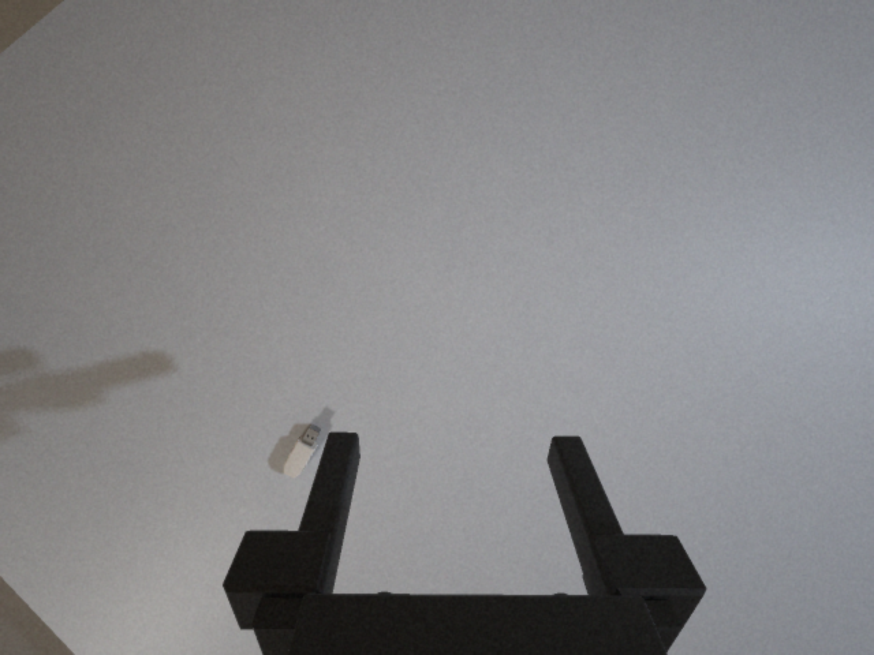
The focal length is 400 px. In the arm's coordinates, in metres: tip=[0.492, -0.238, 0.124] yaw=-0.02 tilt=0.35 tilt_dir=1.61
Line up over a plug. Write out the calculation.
Plug: pixel (302, 452)
Going straight down, the gripper lands at: (446, 349)
Offset right in the image ≈ -0.098 m
Offset up in the image ≈ -0.073 m
Image right, in the arm's axes = (cos(yaw), sin(yaw)) = (cos(-0.02), sin(-0.02)) = (1.000, -0.020)
Image up, in the arm's axes = (-sin(yaw), cos(yaw)) = (0.020, 1.000)
Move = offset right · image right + offset up · image up = -0.098 · (1.000, -0.020) + (-0.073) · (0.020, 1.000) = (-0.099, -0.071) m
New position = tip + move = (0.492, -0.238) + (-0.099, -0.071) = (0.393, -0.309) m
Length of the move = √((-0.099)² + (-0.071)²) = 0.122 m
Lined up to begin with (within 0.02 m)? 0.122 ≥ 0.02, so no
